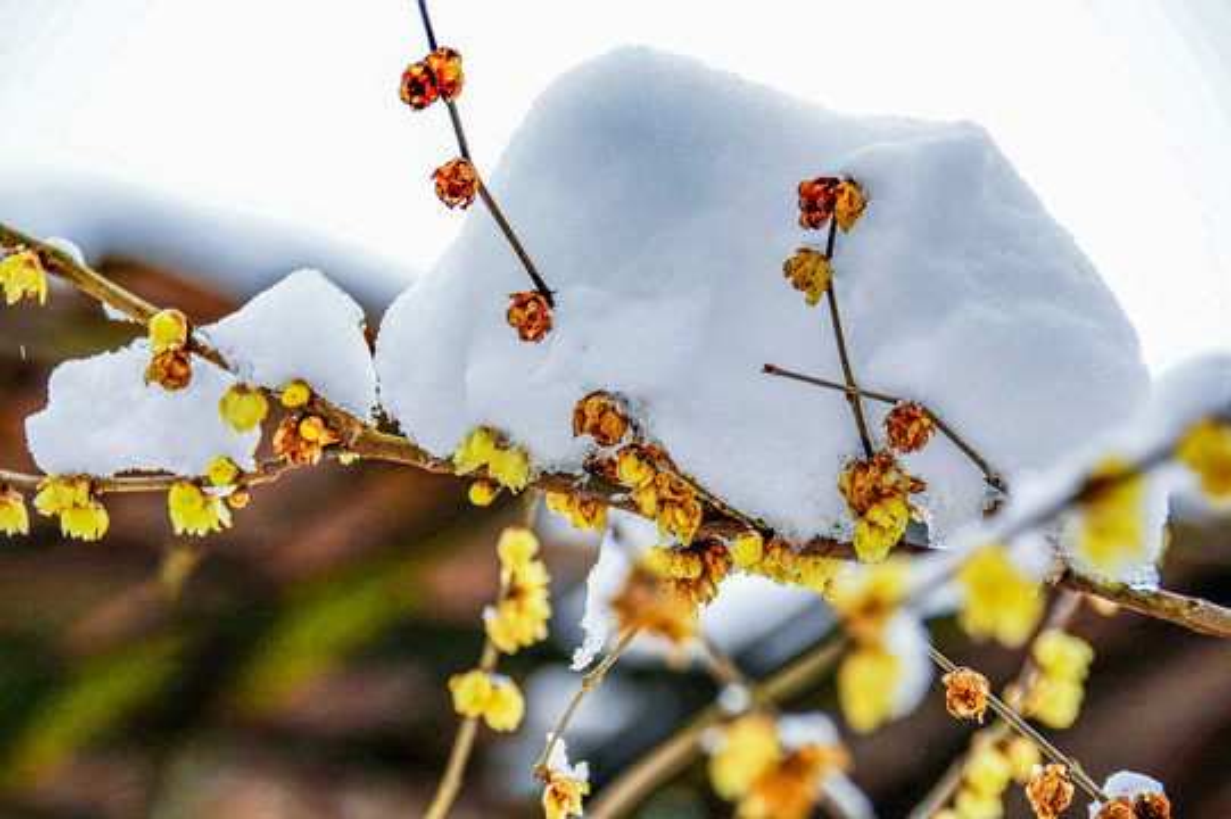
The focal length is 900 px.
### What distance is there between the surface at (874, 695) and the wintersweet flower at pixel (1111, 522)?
2.7 in

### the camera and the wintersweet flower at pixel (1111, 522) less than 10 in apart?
yes

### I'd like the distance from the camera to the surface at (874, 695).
7.1 in

